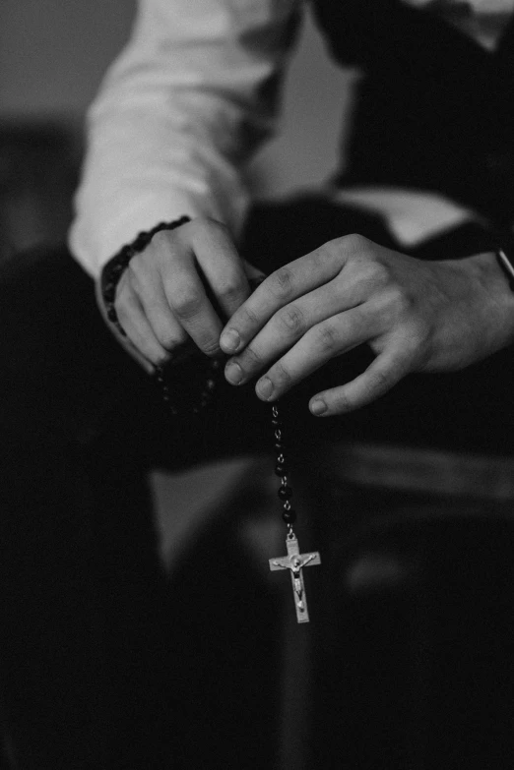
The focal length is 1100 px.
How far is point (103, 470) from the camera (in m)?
0.583
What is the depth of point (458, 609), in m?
0.713
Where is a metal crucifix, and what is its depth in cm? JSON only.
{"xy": [296, 573], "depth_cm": 52.4}
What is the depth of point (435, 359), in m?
0.525
